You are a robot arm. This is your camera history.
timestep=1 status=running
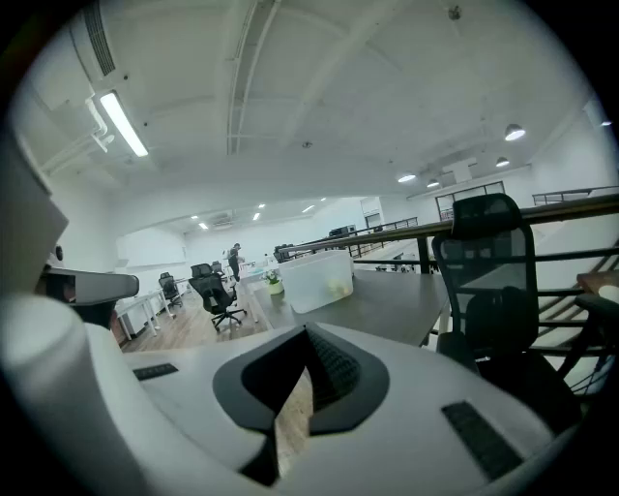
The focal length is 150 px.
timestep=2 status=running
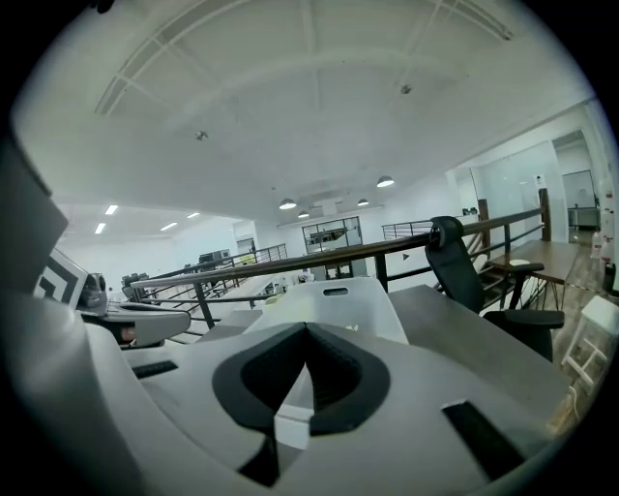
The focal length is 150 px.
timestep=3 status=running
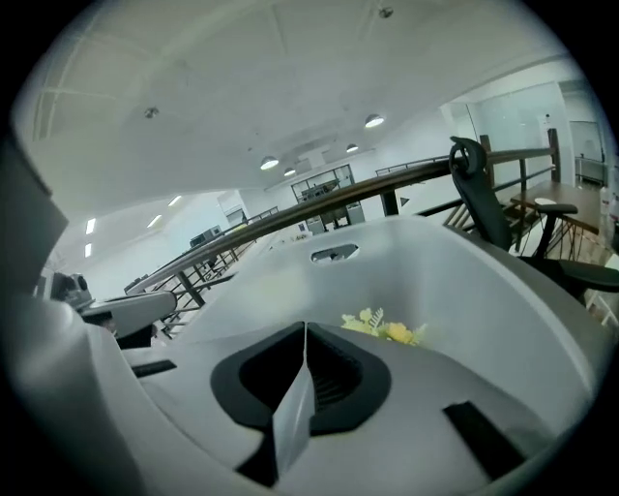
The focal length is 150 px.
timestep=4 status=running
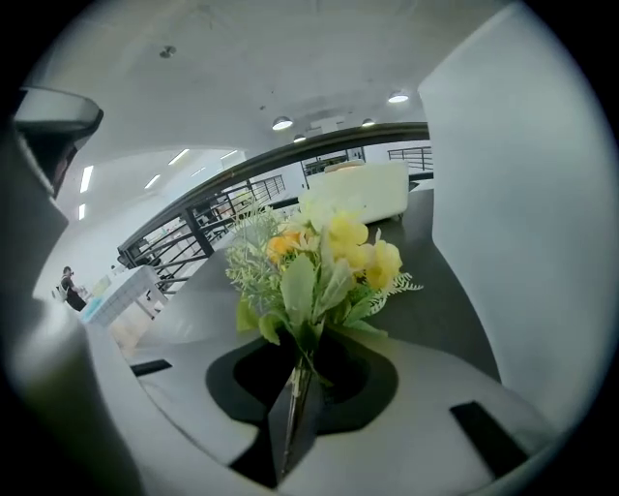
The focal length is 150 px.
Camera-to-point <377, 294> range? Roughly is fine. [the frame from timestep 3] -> about 0.2 m
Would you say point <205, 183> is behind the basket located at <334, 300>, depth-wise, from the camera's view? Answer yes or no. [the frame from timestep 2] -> yes
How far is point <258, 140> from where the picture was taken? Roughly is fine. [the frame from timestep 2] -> about 2.7 m
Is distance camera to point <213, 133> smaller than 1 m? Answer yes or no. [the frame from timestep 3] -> no
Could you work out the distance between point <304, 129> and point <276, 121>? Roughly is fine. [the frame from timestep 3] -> about 1.2 m
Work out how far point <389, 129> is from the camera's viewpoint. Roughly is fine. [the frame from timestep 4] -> about 0.4 m
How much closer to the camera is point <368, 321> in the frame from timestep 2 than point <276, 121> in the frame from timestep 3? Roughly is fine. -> 2.7 m
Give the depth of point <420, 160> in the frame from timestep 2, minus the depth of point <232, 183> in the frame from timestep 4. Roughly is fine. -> 2.6 m
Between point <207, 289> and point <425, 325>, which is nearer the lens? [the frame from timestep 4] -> point <425, 325>
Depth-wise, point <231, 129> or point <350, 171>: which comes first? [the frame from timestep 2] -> point <231, 129>
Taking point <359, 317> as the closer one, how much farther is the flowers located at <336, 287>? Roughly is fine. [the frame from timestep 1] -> about 0.2 m
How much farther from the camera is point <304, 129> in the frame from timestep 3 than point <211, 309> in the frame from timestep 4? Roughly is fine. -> 3.7 m
